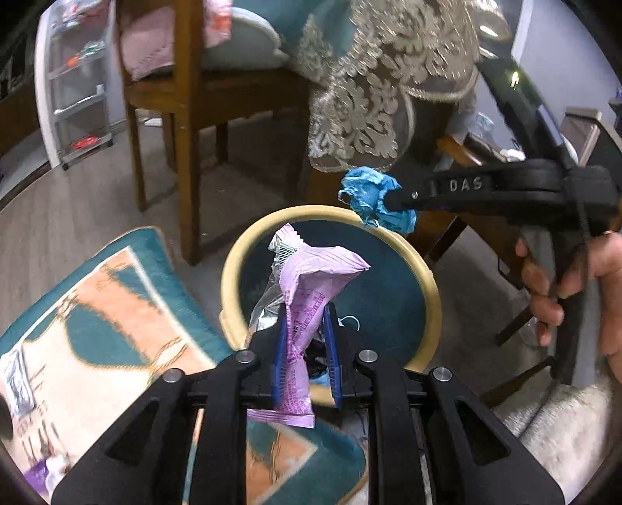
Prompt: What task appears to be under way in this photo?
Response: Someone seems to be using a gripper to drop a wrapper into a bin.

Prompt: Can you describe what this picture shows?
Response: A black hand-held gripper with blue-edged fingers holds a light purple wrapper over an open round bin, with a wooden chair, a patterned teal cloth and a hand nearby.

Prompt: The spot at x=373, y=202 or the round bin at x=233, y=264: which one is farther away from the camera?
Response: The round bin

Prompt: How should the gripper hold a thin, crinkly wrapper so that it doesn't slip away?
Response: Close the jaws firmly across its middle and keep it pinched until it is over the target.

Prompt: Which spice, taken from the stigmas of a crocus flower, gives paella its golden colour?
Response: Saffron

